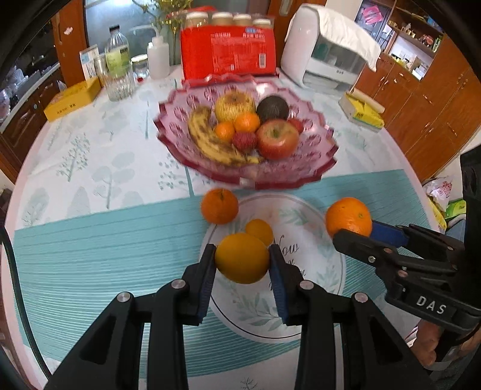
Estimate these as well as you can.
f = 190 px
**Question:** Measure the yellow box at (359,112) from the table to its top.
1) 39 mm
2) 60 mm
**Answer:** 2) 60 mm

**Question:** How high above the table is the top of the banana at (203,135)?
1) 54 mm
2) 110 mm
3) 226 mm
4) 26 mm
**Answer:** 1) 54 mm

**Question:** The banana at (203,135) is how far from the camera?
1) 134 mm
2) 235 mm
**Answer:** 2) 235 mm

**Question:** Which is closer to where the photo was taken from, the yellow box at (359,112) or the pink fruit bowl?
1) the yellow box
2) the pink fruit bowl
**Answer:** 2) the pink fruit bowl

